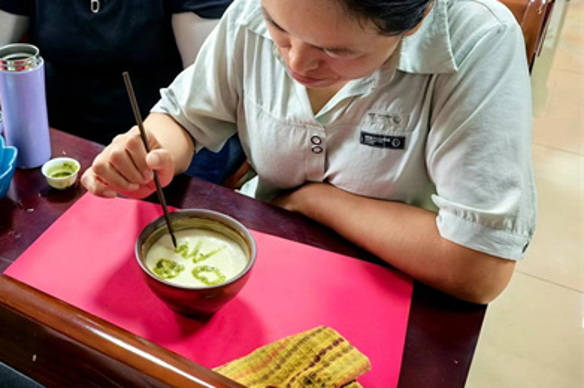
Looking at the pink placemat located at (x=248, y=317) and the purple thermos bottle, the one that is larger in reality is the pink placemat.
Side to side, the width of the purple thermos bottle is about 2.2 in.
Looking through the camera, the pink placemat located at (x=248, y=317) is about 35.4 in away.
